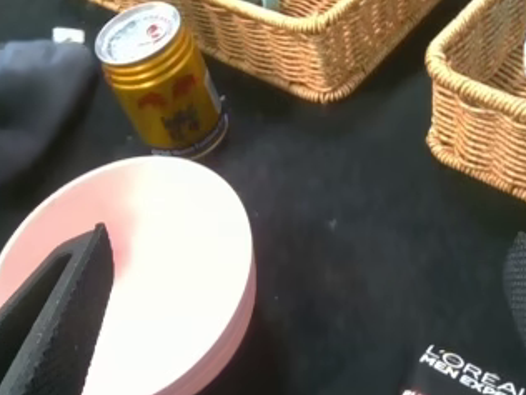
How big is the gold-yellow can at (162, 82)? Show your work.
True size ~ 10.7 cm
Opposite edges: (126, 10), (199, 156)
Apparent size = sqrt((199 - 126)**2 + (156 - 10)**2) = 163 px
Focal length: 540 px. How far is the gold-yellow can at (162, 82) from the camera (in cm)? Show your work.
Depth = focal length * true size / apparent size = 540 * 10.7 / 163 = 35.4 cm
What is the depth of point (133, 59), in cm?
33.6
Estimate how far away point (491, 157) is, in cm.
31.1
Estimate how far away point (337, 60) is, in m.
0.377
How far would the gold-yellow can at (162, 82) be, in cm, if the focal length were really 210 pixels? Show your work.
Depth = focal length * true size / apparent size = 210 * 10.7 / 163 = 13.8 cm
